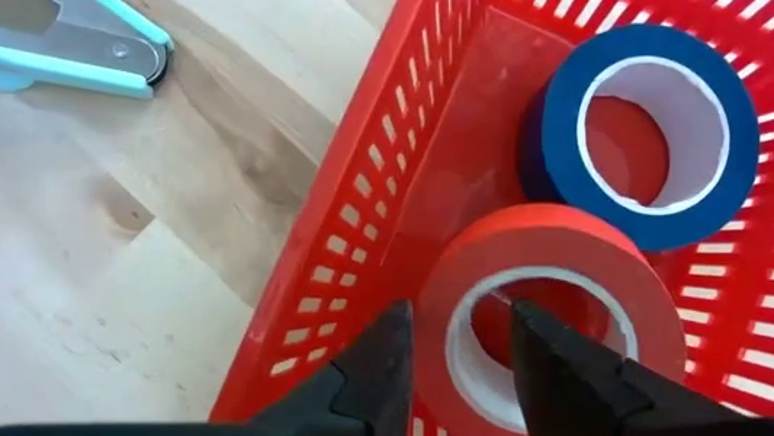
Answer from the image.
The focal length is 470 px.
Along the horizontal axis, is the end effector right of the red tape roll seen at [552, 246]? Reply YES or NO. NO.
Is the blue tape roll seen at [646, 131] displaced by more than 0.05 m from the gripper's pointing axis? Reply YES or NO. YES.
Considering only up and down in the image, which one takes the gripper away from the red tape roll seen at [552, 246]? down
